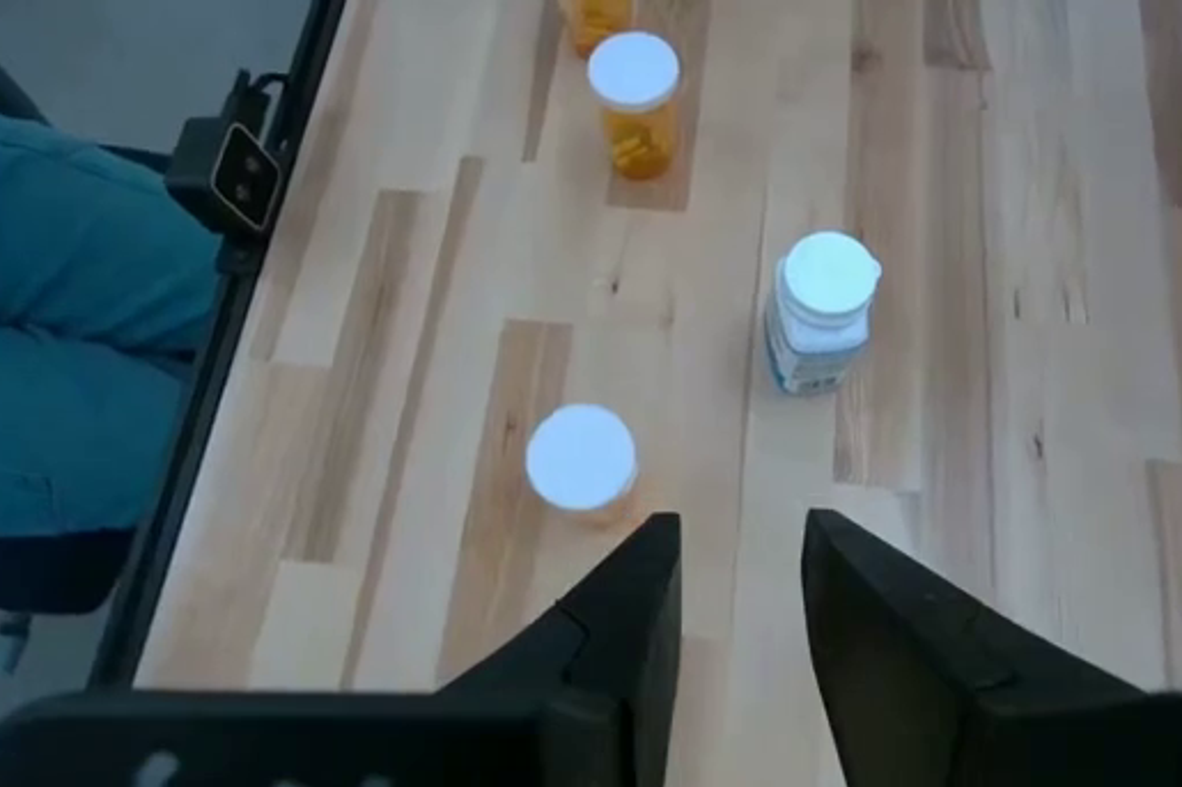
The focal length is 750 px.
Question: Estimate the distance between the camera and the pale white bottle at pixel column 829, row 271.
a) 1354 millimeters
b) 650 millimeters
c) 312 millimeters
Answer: c)

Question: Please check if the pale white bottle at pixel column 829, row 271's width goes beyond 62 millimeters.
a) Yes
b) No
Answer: b)

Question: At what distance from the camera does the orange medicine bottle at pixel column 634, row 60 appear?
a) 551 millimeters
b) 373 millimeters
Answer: b)

